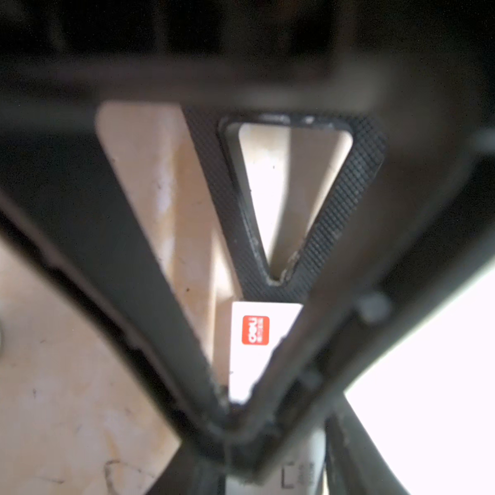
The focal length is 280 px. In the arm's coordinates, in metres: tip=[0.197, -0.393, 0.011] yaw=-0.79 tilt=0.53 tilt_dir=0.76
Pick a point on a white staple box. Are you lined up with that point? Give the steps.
White staple box: pixel (261, 342)
Where the gripper would land: (273, 398)
Error right in the image ≈ -0.004 m
Error up in the image ≈ 0.021 m
Image right, in the arm's axes = (cos(yaw), sin(yaw)) = (cos(-0.79), sin(-0.79)) = (0.704, -0.710)
Image up, in the arm's axes = (-sin(yaw), cos(yaw)) = (0.710, 0.704)
Move = error right · image right + error up · image up = -0.004 · (0.704, -0.710) + 0.021 · (0.710, 0.704) = (0.012, 0.018) m
Goal = tip + move = (0.197, -0.393) + (0.012, 0.018) = (0.209, -0.375) m
Length of the move = √(0.012² + 0.018²) = 0.022 m
Lined up (within 0.02 m)? 0.022 ≥ 0.02, so no
